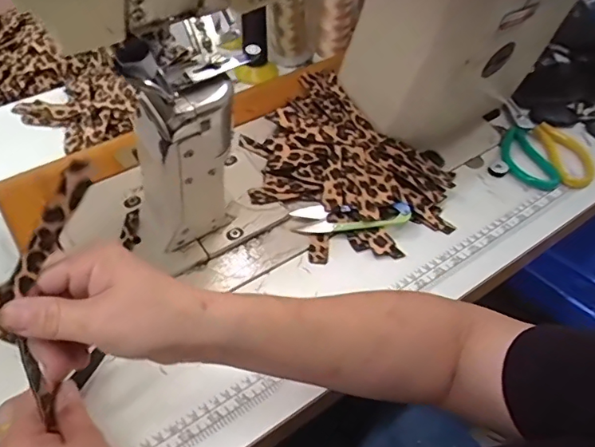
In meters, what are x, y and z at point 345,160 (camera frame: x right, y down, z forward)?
(0.052, -0.067, 0.539)

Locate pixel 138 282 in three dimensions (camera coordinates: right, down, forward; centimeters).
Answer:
(-8.9, 3.3, 28.0)

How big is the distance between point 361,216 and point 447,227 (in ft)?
0.31

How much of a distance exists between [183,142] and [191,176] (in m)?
0.04

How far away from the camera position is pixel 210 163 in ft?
1.36

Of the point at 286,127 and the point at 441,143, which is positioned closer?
the point at 286,127

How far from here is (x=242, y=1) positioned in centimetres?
28.4

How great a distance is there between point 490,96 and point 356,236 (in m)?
0.30

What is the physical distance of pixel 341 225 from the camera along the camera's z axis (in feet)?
1.70

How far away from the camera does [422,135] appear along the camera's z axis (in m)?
0.70

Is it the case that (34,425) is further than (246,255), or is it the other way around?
(246,255)

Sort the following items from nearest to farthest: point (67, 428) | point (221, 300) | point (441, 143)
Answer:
point (221, 300), point (67, 428), point (441, 143)

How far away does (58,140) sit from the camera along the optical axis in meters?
0.60

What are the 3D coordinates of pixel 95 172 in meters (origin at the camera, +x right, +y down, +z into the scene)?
(-0.217, -0.054, 0.540)

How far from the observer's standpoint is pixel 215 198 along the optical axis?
0.48m

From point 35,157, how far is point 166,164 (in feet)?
0.95

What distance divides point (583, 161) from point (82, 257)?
57.5 centimetres

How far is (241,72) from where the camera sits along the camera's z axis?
0.69 meters

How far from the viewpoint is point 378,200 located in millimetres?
513

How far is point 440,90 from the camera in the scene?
622 mm

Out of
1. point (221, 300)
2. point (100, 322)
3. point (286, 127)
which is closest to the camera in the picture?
point (100, 322)

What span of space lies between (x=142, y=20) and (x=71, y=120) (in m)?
0.39

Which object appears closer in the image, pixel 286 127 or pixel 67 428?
pixel 67 428
